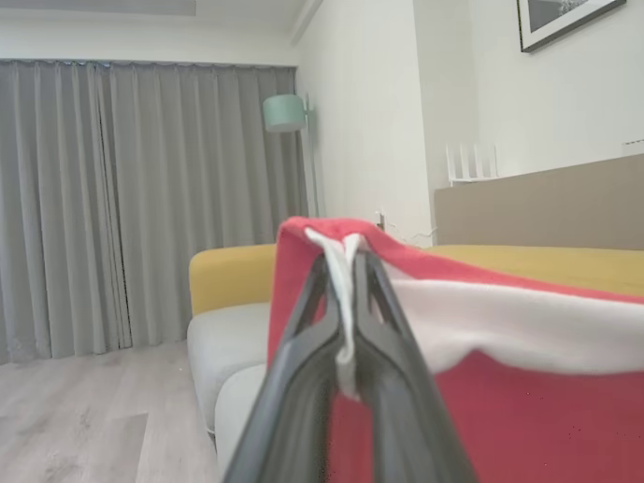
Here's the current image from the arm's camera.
What depth does the camera see the surface at [634, 99] at?
~1.27 metres
Depth comparison between the surface at [361, 78] and the surface at [24, 122]: which is farther?
the surface at [24, 122]
depth from camera for the surface at [61, 401]
~2.34 metres
